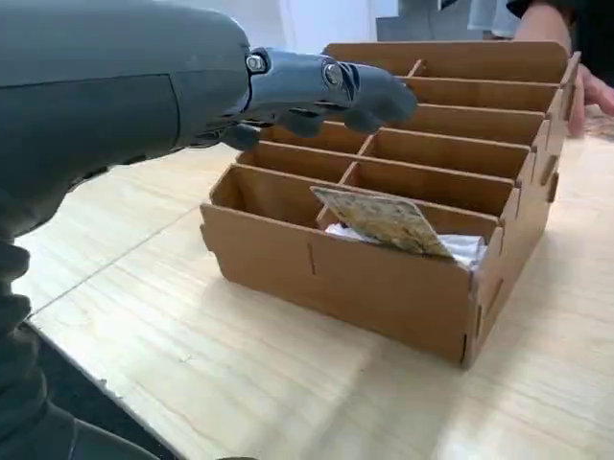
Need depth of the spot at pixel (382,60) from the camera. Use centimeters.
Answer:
Depth: 31.7 centimeters.
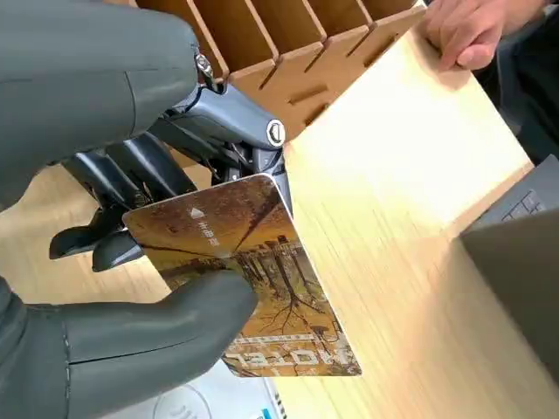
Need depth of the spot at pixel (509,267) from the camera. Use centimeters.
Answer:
Depth: 30.5 centimeters.
